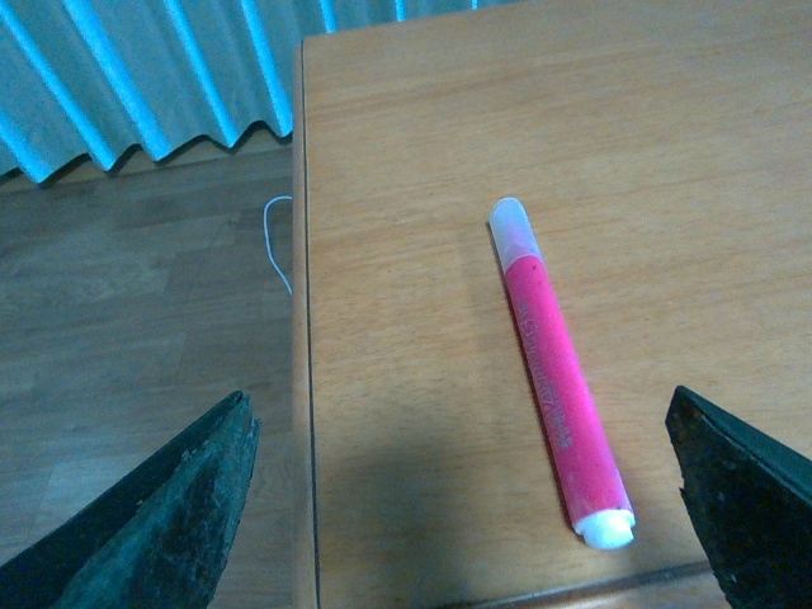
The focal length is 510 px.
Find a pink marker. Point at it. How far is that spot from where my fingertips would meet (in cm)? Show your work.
Where the fingertips would meet: at (449, 418), depth ≈ 10.2 cm
Pink marker: at (602, 517), depth ≈ 12.8 cm
Ahead = object depth − fingertip depth = 12.8 − 10.2 = 2.6 cm
Right of the fingertips ≈ 4.1 cm
Down from the fingertips ≈ 3.1 cm
Total distance = √(ahead² + right² + down²) = √(2.6² + 4.1² + 3.1²) = 5.8 cm
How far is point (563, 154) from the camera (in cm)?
25.8
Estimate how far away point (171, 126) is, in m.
1.234
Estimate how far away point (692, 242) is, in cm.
20.4
